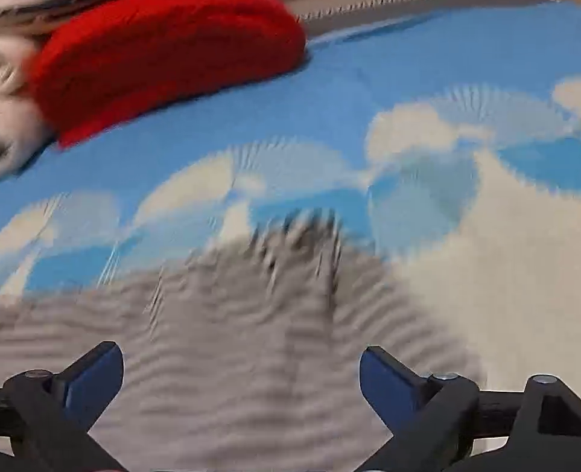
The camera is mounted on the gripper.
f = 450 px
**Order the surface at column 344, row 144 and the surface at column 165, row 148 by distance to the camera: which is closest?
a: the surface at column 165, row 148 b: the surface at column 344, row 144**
b: the surface at column 344, row 144

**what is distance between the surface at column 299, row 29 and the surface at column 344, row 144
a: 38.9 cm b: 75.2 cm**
a: 38.9 cm

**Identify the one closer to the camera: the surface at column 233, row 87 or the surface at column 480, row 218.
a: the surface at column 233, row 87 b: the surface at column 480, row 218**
b: the surface at column 480, row 218

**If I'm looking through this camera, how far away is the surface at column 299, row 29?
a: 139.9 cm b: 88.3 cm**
b: 88.3 cm

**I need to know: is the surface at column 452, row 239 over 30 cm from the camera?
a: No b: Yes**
b: Yes

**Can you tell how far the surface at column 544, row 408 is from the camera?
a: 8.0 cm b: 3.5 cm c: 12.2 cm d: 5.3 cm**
a: 8.0 cm

